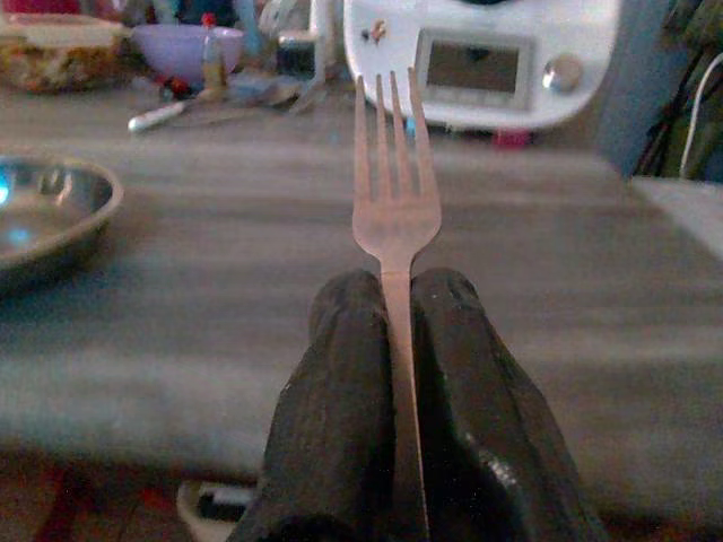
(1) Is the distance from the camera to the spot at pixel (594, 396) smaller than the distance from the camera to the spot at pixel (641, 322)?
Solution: Yes
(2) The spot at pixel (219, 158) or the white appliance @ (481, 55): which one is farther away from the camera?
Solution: white appliance @ (481, 55)
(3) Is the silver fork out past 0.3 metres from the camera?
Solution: No
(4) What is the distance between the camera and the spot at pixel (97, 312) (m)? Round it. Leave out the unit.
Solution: 0.21
